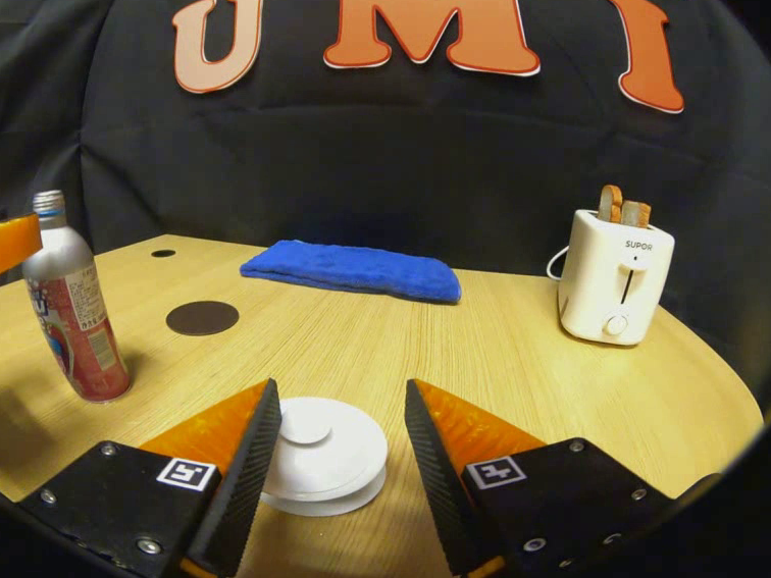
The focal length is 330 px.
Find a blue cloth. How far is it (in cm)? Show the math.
Location: (323, 266)
Endpoints: (254, 256), (458, 282)
Apparent size = √((458 - 254)² + (282 - 256)²) = 206 px
Physical size ≈ 36.1 cm
Depth = focal length × physical size / apparent size = 330 × 36.1 / 206 = 57.8 cm
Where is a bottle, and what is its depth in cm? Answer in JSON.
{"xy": [61, 276], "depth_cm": 17.5}
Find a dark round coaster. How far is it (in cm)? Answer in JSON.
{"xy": [201, 317], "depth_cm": 40.5}
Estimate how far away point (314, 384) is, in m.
0.28
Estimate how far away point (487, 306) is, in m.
0.45
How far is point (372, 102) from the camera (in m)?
0.53
